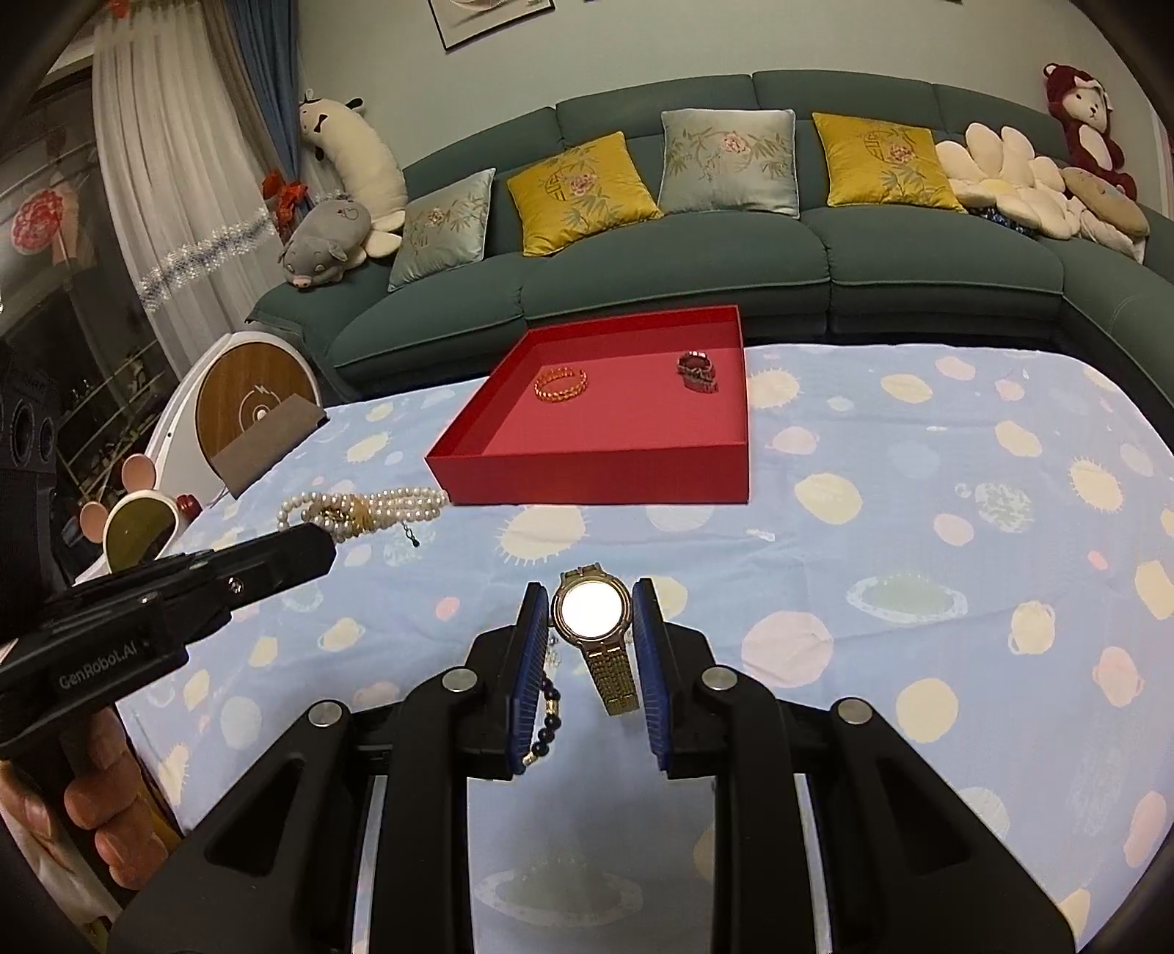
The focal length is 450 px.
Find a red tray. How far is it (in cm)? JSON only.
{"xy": [588, 481], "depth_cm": 30.8}
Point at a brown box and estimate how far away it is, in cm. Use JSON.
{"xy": [265, 441], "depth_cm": 59.8}
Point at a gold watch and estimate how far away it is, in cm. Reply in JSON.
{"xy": [596, 624], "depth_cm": 11.3}
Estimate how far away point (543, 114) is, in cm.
125.4
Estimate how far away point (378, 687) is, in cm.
24.2
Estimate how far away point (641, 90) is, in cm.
112.4
